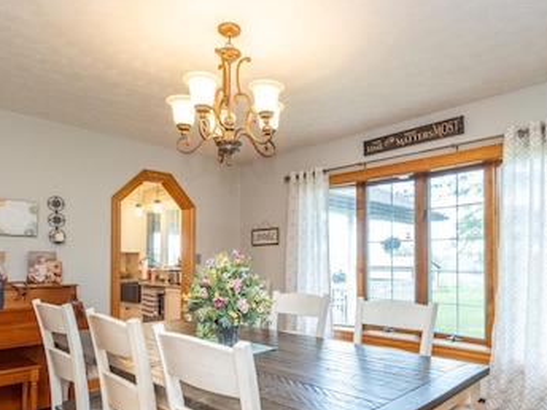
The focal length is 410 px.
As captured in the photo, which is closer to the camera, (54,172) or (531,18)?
(531,18)

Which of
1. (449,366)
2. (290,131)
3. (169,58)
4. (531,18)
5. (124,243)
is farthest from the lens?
(124,243)

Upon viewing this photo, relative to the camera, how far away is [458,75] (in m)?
2.77

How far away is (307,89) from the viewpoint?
3003 millimetres

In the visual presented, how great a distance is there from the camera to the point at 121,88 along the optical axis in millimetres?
3029

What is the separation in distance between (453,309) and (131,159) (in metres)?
3.32

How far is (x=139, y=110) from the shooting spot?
11.3 ft

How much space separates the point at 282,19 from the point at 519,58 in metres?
1.48

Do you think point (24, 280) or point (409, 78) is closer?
point (409, 78)

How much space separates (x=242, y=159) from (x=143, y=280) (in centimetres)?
355

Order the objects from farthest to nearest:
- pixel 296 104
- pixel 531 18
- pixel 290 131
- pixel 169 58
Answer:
1. pixel 290 131
2. pixel 296 104
3. pixel 169 58
4. pixel 531 18

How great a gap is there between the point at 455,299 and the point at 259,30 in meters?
2.49

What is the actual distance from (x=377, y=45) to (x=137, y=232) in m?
6.44

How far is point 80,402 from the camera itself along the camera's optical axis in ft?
5.92

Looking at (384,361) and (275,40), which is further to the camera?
(275,40)

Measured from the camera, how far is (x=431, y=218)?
11.4 feet

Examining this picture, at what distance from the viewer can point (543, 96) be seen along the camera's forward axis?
2855mm

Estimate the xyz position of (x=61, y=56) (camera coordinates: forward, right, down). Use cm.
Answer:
(261, -125, -85)

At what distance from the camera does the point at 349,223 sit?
4.05 meters

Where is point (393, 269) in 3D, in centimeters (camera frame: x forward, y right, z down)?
(367, 112, 61)

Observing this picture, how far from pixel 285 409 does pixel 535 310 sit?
2256 mm

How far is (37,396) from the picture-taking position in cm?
307

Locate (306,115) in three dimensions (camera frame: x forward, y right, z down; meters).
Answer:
(3.50, 0.28, -0.72)
